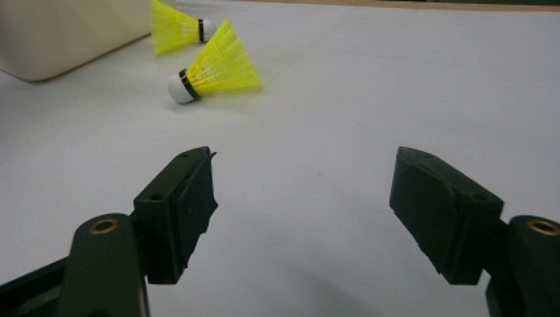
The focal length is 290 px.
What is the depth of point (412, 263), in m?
0.131
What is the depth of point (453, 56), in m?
0.271
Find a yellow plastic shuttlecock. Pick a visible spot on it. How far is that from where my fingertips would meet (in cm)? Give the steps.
Where the fingertips would meet: at (302, 175), depth ≈ 11.2 cm
Yellow plastic shuttlecock: at (222, 70), depth ≈ 24.6 cm
Forward = object depth - fingertip depth = 24.6 - 11.2 = 13.4 cm
Right of the fingertips ≈ -5.8 cm
Down from the fingertips ≈ -8.2 cm
Distance = √(forward² + right² + down²) = √(13.4² + (-5.8)² + (-8.2)²) = 16.7 cm
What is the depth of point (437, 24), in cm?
33.2
